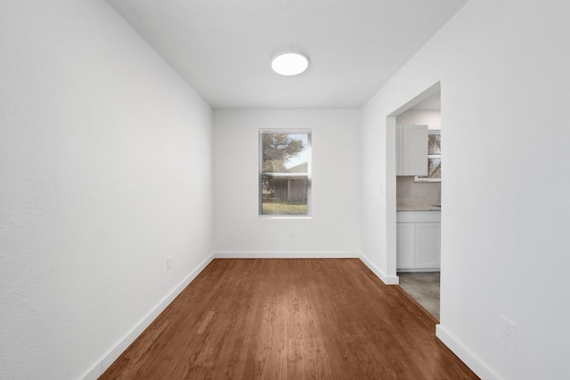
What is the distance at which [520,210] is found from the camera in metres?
1.40

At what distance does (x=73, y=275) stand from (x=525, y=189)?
8.35 ft

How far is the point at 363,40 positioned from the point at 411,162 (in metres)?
2.09

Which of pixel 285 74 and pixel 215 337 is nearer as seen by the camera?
pixel 215 337

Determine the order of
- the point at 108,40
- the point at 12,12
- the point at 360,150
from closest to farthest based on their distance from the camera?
the point at 12,12 < the point at 108,40 < the point at 360,150

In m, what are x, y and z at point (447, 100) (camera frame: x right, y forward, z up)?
(1.28, 2.04, 0.71)

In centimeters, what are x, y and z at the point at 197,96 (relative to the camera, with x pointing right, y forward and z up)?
(-123, 363, 131)

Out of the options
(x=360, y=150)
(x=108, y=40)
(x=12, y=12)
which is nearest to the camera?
(x=12, y=12)

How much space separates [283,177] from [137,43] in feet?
9.38

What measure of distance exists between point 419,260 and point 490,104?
100 inches

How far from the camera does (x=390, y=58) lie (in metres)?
2.61

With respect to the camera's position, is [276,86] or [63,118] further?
[276,86]

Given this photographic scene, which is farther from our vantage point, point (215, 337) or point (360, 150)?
point (360, 150)

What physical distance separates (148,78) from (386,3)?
2.03 m

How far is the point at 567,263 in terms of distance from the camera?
118 cm

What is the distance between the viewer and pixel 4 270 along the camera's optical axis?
112cm

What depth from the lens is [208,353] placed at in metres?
1.89

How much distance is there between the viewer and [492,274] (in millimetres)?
1595

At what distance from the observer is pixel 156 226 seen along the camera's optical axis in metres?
2.47

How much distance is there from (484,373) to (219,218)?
12.2 ft

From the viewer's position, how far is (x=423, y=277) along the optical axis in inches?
138

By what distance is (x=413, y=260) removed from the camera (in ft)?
11.7

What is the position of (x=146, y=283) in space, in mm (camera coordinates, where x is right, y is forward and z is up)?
(-1223, 2289, -826)
